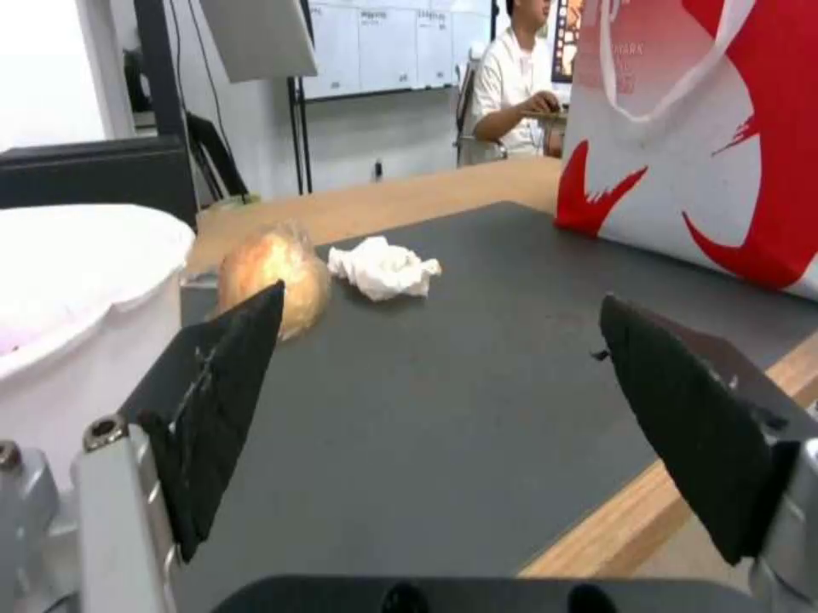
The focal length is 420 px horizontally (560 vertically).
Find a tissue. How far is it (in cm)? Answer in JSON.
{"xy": [382, 269], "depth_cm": 36.6}
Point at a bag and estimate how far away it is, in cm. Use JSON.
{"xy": [691, 139], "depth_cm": 36.1}
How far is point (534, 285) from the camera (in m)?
0.40
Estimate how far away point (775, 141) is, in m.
0.32
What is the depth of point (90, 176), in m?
0.50
